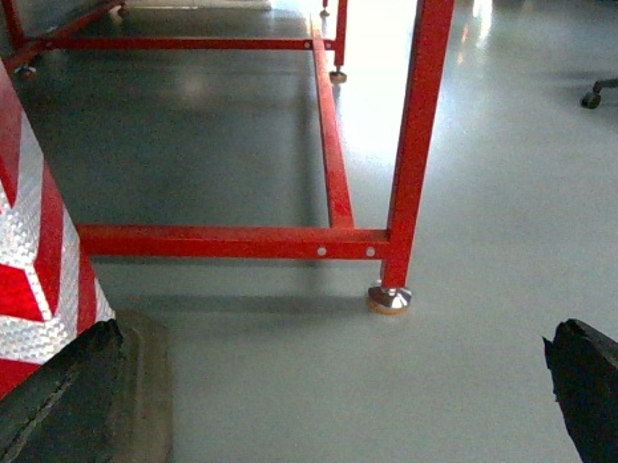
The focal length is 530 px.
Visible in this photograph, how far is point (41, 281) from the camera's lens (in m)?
0.532

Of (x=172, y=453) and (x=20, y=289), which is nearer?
(x=20, y=289)

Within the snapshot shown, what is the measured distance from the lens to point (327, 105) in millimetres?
1466

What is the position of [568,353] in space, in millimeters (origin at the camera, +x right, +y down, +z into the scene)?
(46, 22, 97)

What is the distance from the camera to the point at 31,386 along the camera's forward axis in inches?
3.07

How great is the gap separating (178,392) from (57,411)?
0.773 metres

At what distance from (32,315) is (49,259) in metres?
0.061

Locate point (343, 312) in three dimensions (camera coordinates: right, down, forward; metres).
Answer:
(0.061, 0.146, 0.973)

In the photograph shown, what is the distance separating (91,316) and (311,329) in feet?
1.652

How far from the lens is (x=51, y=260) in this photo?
1.831 feet

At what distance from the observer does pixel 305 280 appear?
1.050 metres

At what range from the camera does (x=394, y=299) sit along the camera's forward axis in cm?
96.4

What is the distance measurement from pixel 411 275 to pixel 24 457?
1030 mm

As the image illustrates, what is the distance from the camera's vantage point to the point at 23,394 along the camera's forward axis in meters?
0.076

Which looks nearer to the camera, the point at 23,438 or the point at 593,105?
the point at 23,438

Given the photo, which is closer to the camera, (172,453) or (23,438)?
(23,438)

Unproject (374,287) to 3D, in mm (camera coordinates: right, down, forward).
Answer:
(118, 102, 991)

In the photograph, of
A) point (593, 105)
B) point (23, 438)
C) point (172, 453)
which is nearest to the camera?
point (23, 438)

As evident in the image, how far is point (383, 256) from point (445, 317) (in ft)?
0.563

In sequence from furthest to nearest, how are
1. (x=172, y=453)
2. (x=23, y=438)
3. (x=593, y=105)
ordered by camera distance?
(x=593, y=105)
(x=172, y=453)
(x=23, y=438)

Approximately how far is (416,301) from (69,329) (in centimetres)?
66.6

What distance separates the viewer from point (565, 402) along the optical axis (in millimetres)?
99

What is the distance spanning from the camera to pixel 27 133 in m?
0.544
